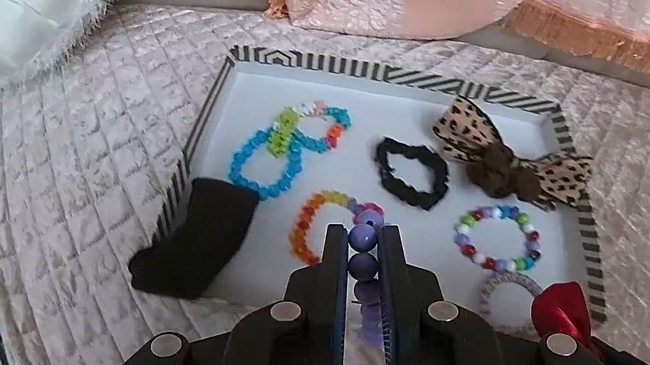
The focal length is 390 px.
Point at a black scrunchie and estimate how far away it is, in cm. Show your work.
Location: (394, 185)
Edge pixels: (376, 162), (447, 186)
Size in the image = √((447 - 376)² + (186 - 162)²) = 75 px
Physical size ≈ 6.1 cm
Distance from the camera = focal length × physical size / size in the image = 390 × 6.1 / 75 = 31.7 cm
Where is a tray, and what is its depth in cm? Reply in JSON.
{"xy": [397, 102], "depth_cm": 36.6}
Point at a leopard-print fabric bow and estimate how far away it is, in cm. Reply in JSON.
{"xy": [553, 179], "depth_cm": 31.1}
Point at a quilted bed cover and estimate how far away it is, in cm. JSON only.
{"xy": [39, 187], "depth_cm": 25.9}
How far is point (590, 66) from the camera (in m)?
0.462
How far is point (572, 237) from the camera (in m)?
0.294
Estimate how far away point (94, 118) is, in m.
0.314
